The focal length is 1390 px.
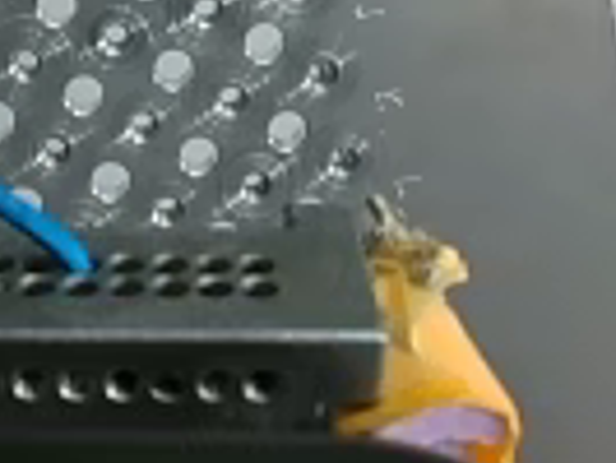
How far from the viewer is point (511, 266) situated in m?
0.352

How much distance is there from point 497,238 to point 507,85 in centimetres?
3.8

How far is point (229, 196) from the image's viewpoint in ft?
1.100

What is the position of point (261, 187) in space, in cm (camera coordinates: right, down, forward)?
(-1.1, -1.1, 33.6)

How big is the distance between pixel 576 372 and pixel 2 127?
0.157m

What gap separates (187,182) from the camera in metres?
0.333

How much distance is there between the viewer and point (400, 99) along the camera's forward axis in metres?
0.333

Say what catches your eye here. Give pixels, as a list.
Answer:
- grey connector [118, 298]

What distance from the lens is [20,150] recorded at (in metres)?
0.323

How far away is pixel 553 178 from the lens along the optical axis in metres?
0.345

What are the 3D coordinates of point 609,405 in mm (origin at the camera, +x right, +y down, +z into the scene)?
(76, 44, 368)

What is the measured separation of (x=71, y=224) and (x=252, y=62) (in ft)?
0.192

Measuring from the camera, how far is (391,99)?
1.092 feet

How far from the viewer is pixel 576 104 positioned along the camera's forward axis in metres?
0.340
